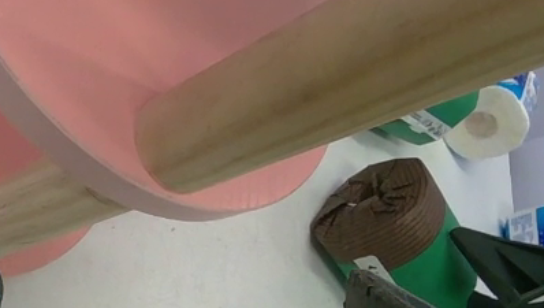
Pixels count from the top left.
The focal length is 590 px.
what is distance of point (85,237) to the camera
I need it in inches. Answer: 14.3 in
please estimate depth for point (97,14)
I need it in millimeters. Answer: 168 mm
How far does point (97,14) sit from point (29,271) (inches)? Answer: 7.9 in
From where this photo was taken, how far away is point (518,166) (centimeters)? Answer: 106.3 cm
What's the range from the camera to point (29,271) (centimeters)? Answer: 31.5 cm
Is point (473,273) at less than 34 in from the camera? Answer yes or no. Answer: Yes
